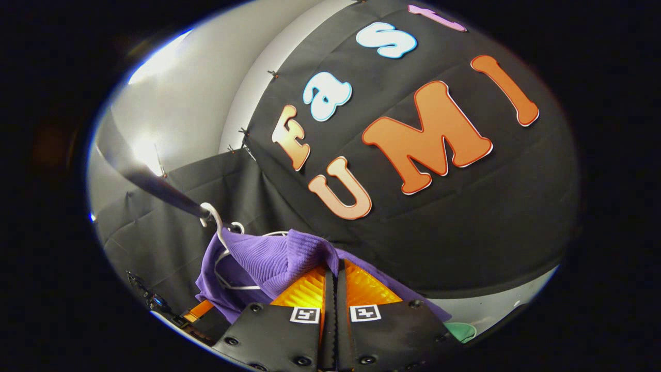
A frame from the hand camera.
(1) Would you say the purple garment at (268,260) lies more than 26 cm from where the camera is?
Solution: no
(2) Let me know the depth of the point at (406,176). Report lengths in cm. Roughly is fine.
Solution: 55
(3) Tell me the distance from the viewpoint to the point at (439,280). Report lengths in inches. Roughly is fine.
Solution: 27
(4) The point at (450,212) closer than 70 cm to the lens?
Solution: yes
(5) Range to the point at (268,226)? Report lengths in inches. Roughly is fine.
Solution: 38
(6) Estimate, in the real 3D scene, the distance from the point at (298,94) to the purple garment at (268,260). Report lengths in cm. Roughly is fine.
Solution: 83
